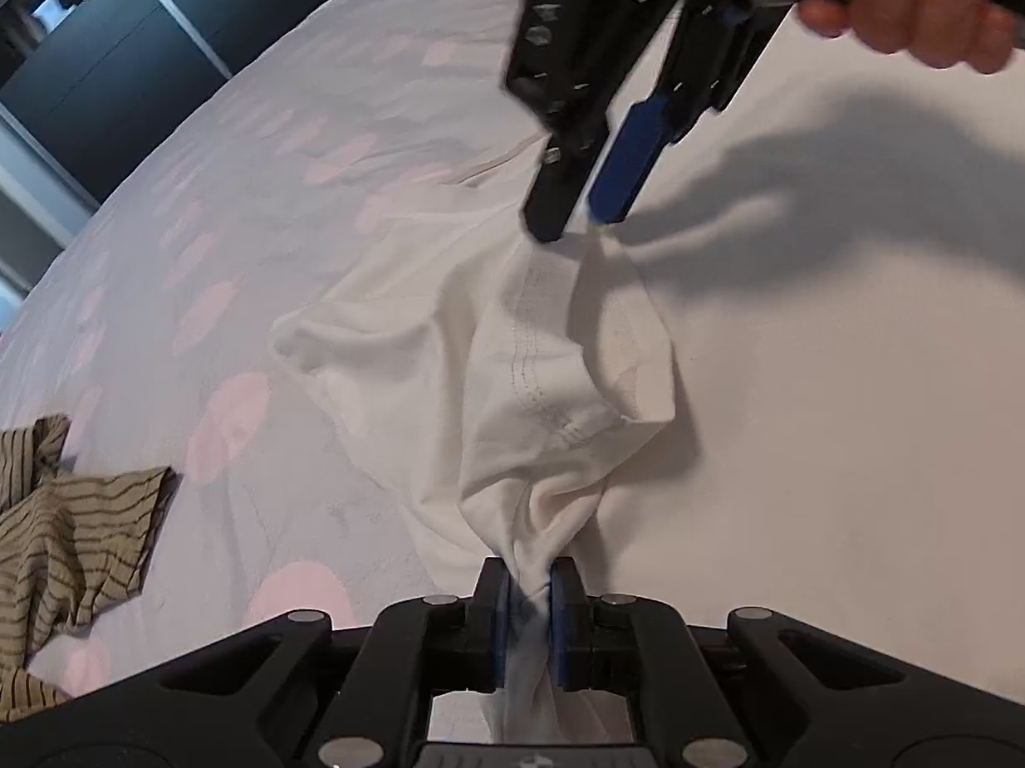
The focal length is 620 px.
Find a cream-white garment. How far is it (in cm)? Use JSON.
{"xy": [487, 371], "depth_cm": 18.8}
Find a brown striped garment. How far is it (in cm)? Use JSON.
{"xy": [40, 547], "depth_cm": 29.0}
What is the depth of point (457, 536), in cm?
18.7
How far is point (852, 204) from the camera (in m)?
0.21
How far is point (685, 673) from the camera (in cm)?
7.9
